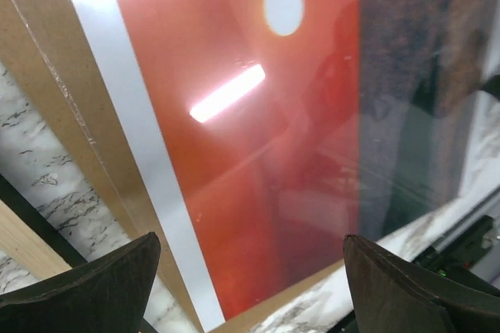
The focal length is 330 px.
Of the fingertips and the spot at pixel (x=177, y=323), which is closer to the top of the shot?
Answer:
The fingertips
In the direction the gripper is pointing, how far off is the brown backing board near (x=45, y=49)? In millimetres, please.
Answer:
About 49 mm
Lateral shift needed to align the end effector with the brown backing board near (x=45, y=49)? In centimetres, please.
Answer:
Left by 8.3 cm
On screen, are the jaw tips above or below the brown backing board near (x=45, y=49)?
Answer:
Below
